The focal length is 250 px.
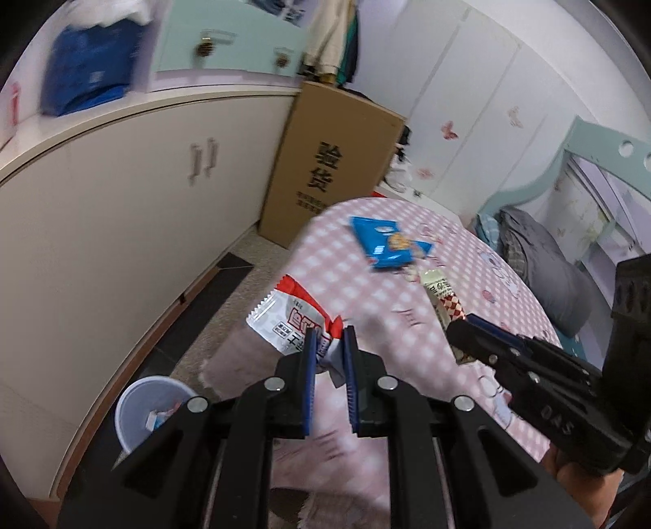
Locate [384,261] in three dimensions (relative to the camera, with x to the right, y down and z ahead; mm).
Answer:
(62, -11, 268)

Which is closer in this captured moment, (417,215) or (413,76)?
(417,215)

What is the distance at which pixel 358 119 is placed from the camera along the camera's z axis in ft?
2.752

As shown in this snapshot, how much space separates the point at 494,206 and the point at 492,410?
5.696ft

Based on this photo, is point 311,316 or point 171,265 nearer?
point 311,316

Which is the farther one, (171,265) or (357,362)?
(171,265)

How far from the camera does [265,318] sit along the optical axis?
13.0 centimetres

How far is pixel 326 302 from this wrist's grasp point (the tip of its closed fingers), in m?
0.088

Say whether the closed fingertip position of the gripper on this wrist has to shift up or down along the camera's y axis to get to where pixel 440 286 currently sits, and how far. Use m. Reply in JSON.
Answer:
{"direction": "up", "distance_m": 0.025}

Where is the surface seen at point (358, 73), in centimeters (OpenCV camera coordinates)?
(19.1, -125.0, 120.7)

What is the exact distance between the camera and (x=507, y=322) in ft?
1.020

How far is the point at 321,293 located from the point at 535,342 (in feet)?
0.614

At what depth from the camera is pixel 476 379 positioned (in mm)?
211

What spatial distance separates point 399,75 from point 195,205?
141.4 cm

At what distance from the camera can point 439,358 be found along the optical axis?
216 mm

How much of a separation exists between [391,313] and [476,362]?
0.118m

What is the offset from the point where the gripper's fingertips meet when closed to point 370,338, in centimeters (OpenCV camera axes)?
(3.7, 2.2, 7.6)

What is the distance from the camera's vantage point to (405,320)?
0.237 meters

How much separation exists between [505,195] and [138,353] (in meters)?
2.204

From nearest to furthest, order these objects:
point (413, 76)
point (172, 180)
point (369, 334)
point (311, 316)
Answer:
point (311, 316) < point (369, 334) < point (172, 180) < point (413, 76)

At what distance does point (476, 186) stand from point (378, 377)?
5.943 ft

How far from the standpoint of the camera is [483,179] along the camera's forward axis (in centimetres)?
139.7

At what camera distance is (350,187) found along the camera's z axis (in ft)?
3.382

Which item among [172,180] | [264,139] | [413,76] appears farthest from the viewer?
[413,76]

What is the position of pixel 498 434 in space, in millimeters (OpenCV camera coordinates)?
(48, 46, 47)

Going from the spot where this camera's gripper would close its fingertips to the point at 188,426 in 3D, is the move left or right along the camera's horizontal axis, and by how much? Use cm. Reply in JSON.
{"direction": "left", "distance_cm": 3.9}

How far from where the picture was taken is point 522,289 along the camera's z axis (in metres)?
0.424
